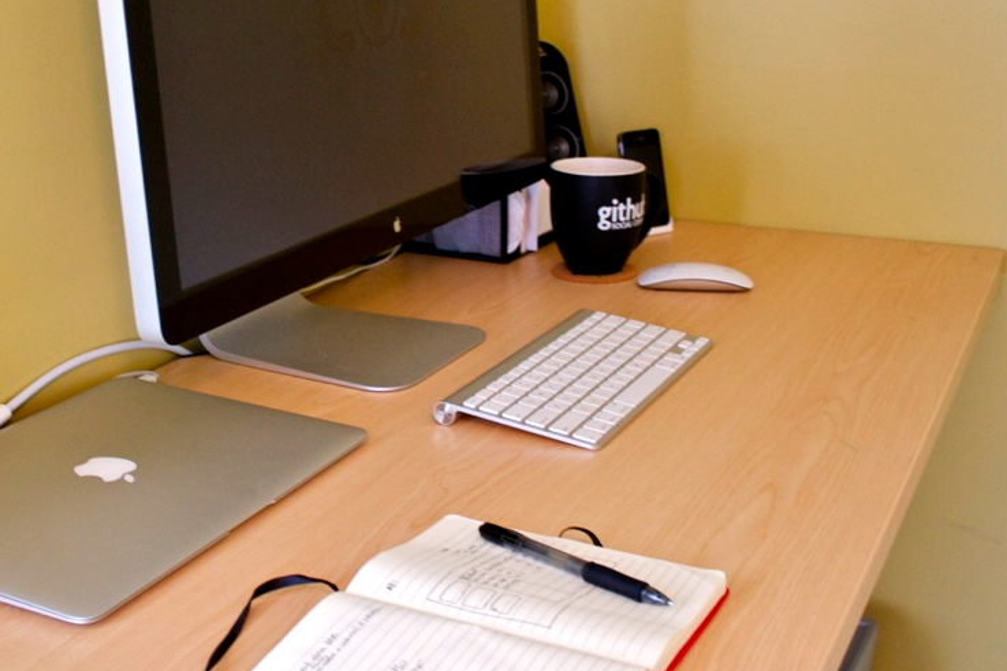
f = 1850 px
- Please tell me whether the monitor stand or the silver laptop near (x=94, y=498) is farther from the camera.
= monitor stand
